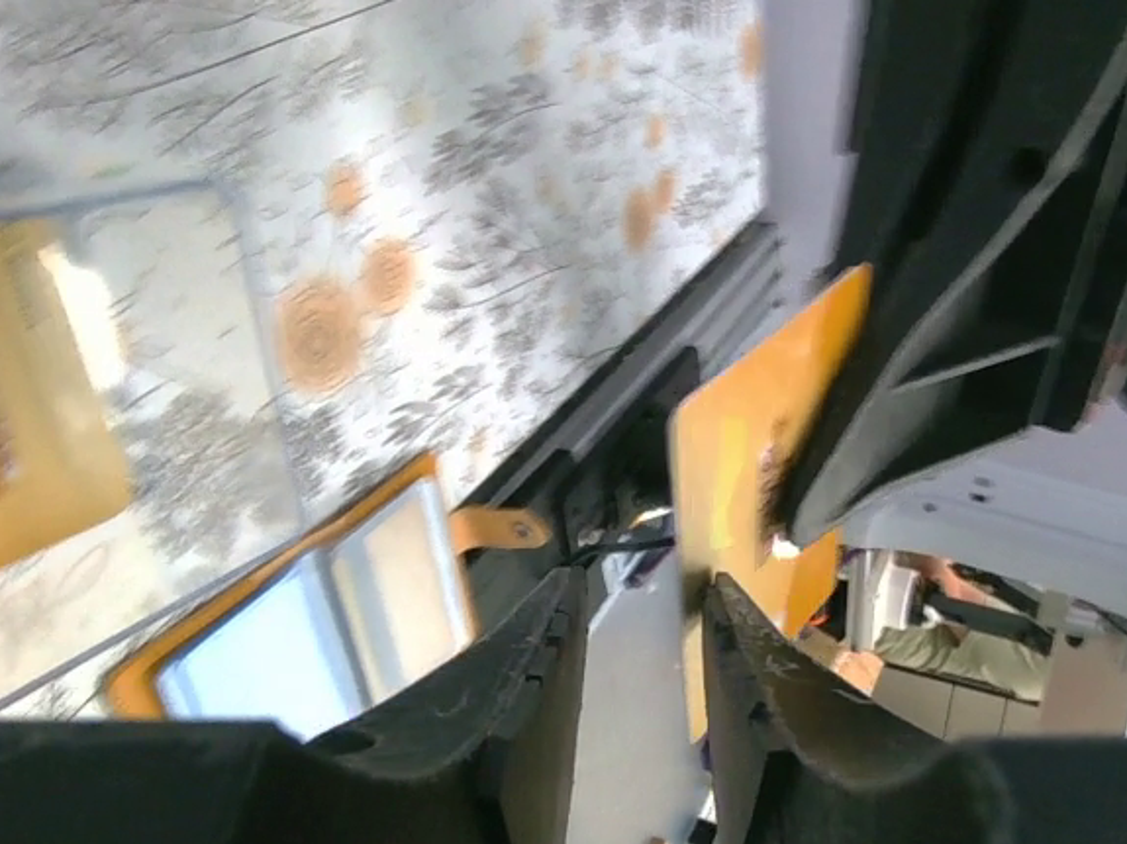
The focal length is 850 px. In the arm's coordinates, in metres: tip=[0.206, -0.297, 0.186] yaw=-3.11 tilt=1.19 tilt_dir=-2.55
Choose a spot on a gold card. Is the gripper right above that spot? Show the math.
Gold card: at (747, 412)
Spot straight below the gripper: (35, 446)
Error right in the image ≈ 0.002 m
Error up in the image ≈ 0.034 m
Image right, in the arm's axes = (cos(yaw), sin(yaw)) = (cos(-3.11), sin(-3.11)) = (-1.000, -0.032)
Image up, in the arm's axes = (-sin(yaw), cos(yaw)) = (0.032, -1.000)
Move = error right × image right + error up × image up = 0.002 × (-1.000, -0.032) + 0.034 × (0.032, -1.000) = (-0.001, -0.034) m
New position = tip + move = (0.206, -0.297) + (-0.001, -0.034) = (0.205, -0.331) m
Distance to move = √((-0.001)² + (-0.034)²) = 0.034 m
Lined up (within 0.02 m)? 0.034 ≥ 0.02, so no
